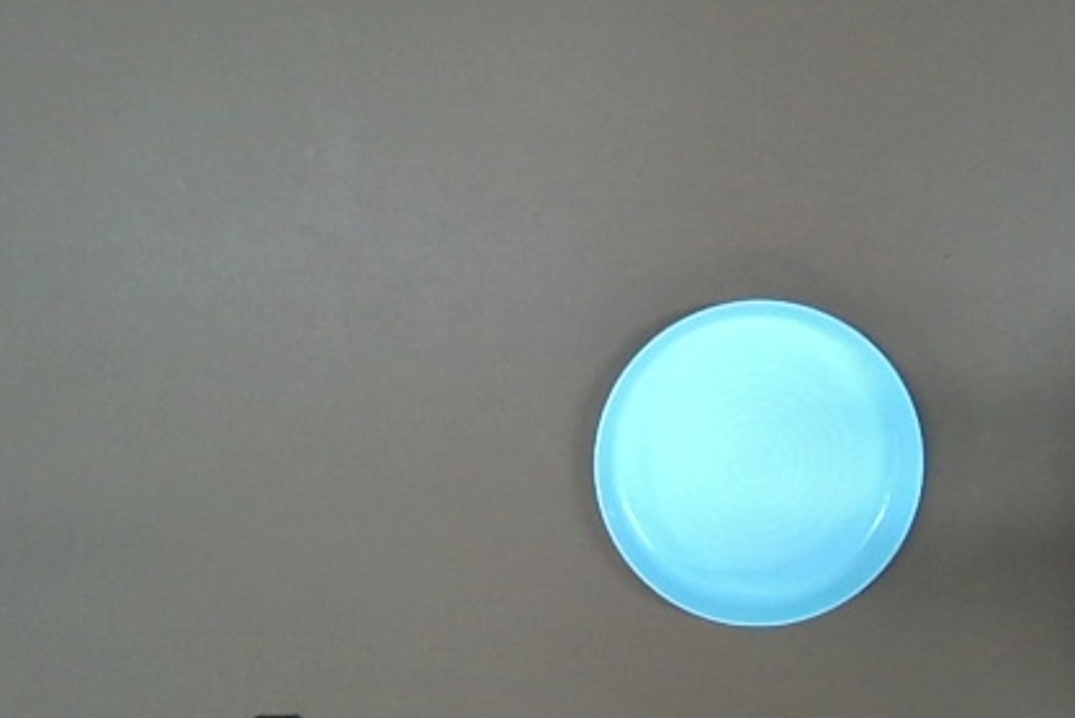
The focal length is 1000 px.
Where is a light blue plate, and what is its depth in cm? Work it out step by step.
Location: (759, 438)
Endpoints: (595, 463), (924, 463)
Size in the image = 924 - 595 = 329 px
True size ≈ 18.8 cm
Depth = focal length · true size / size in the image = 1000 · 18.8 / 329 = 57.1 cm
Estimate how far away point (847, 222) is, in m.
0.571
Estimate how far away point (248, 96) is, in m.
0.565
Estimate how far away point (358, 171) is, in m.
0.568
